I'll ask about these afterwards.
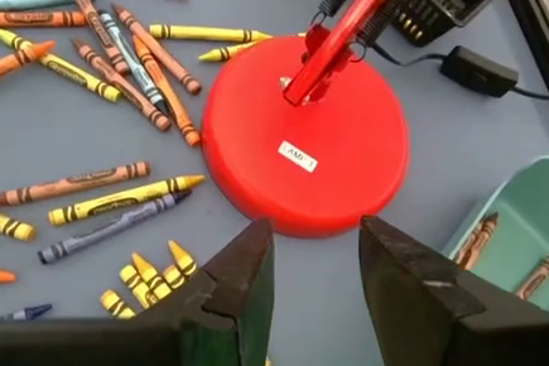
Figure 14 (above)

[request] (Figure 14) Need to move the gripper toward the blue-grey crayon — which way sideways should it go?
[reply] left
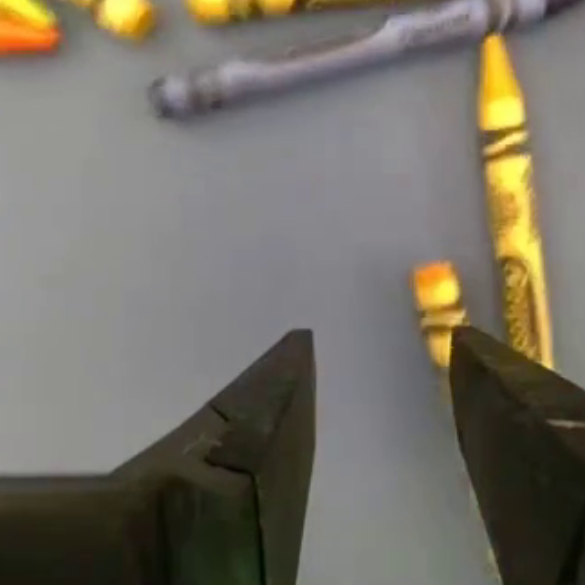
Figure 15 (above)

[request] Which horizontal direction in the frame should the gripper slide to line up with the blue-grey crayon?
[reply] right
